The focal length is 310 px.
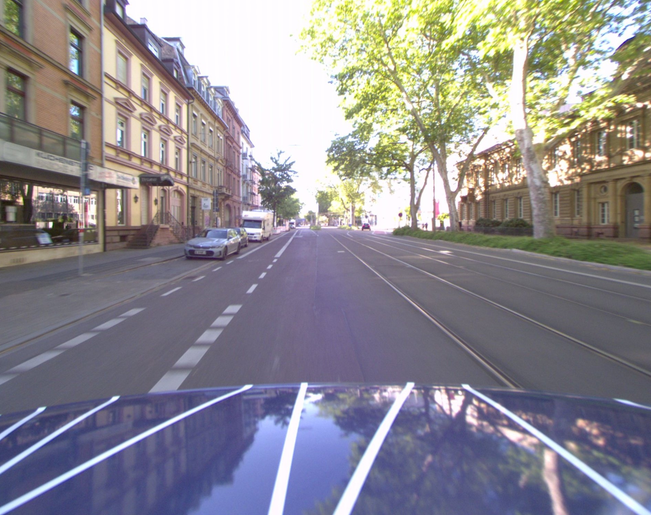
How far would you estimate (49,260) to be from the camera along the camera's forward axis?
11.8 metres

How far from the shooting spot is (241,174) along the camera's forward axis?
44.7m

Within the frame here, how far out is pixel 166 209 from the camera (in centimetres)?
2192

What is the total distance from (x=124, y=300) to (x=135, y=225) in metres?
12.9

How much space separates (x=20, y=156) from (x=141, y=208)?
410 inches

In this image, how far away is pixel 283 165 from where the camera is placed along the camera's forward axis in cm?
4833

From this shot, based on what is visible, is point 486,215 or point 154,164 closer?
point 154,164

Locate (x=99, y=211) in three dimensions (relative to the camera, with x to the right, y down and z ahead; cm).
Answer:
(-1122, -228, 1457)

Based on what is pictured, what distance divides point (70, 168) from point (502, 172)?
41.0 m

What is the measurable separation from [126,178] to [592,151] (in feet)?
105

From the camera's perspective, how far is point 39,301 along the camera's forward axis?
21.6 ft

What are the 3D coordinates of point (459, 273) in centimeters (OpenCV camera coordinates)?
(414, 46, 1035)

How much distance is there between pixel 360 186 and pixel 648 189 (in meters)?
60.4

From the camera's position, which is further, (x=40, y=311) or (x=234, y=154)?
(x=234, y=154)

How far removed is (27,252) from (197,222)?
17648 millimetres

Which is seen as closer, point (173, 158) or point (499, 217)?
point (173, 158)

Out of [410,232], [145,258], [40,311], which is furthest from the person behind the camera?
[410,232]

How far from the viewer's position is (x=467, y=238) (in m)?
22.8

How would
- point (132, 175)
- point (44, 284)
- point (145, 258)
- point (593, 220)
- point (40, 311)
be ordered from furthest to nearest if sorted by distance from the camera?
1. point (593, 220)
2. point (132, 175)
3. point (145, 258)
4. point (44, 284)
5. point (40, 311)

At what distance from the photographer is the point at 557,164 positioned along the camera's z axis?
29789mm

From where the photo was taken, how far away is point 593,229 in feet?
83.5

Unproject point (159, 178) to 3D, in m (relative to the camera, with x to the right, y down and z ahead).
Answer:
(-10.06, -4.76, 17.85)

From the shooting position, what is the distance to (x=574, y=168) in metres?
27.5
